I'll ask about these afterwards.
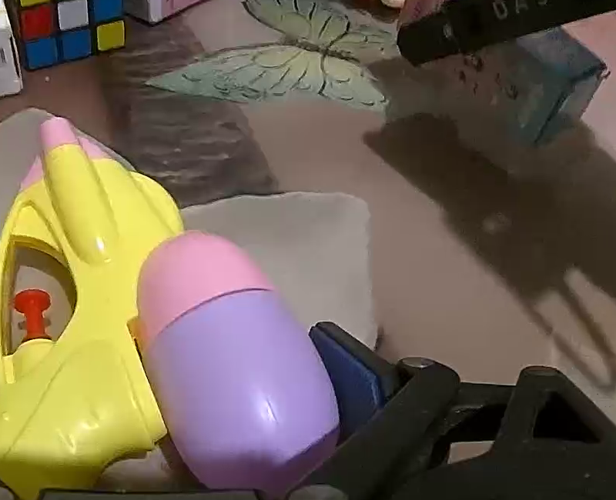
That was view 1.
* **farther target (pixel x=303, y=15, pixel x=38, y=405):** pixel x=303, y=15
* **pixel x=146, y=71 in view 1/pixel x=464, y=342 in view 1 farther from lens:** pixel x=146, y=71 in view 1
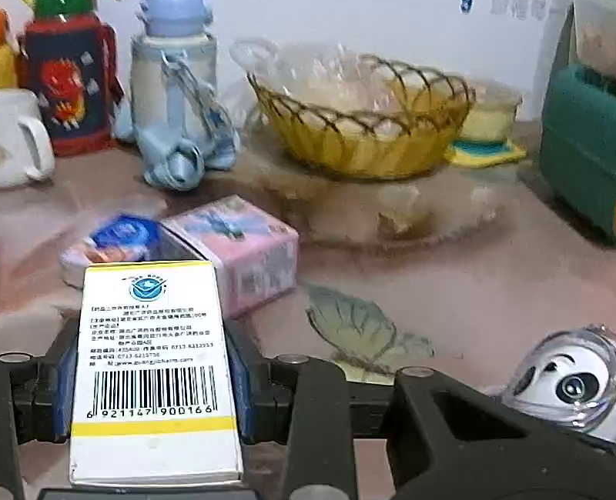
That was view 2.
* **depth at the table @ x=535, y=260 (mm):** 447
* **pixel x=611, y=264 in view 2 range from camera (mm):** 443
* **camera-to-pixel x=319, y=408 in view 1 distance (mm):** 110
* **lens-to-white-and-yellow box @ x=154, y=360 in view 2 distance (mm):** 106
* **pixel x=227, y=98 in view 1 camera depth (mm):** 238
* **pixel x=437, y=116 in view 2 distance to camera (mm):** 535
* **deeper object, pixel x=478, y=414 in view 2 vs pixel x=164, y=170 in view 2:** pixel x=164, y=170 in view 2
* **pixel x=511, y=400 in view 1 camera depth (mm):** 90
